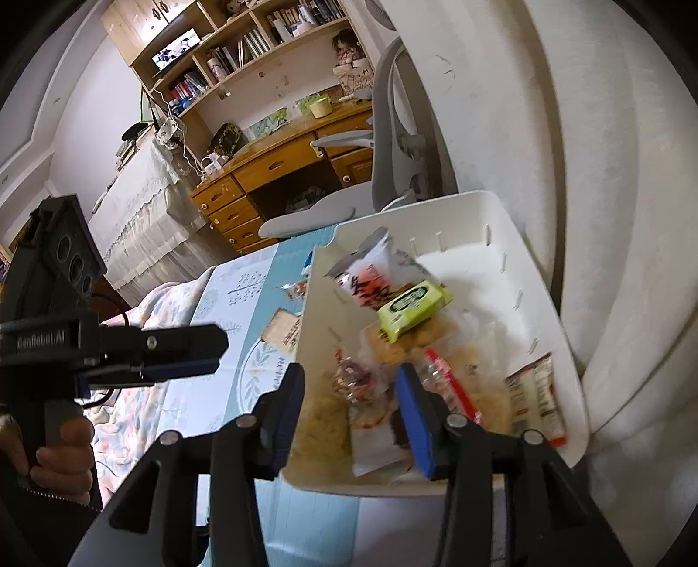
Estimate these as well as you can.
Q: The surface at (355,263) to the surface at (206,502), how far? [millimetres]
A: Around 406mm.
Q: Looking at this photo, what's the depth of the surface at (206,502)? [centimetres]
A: The depth is 26.7cm.
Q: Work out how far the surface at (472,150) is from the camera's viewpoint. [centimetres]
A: I'd estimate 35.4cm.
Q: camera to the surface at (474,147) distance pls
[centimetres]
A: About 33.9cm.
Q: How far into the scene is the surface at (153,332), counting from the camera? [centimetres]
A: The depth is 9.8cm.
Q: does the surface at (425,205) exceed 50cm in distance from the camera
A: No
